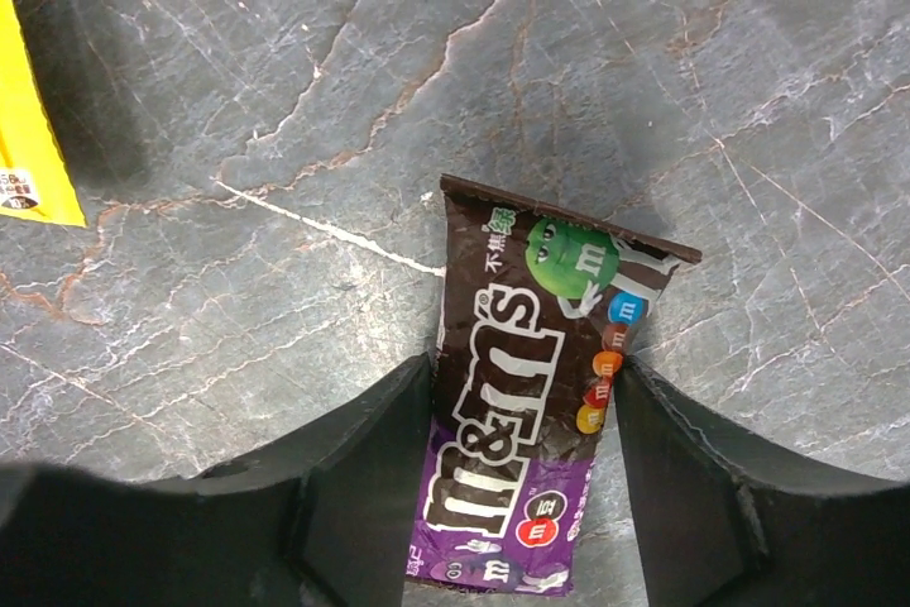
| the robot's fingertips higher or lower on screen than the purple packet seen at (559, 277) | lower |
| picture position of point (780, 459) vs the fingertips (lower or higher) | lower |
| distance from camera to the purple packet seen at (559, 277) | 12.4 cm |
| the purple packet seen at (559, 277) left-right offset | right by 0.9 cm |
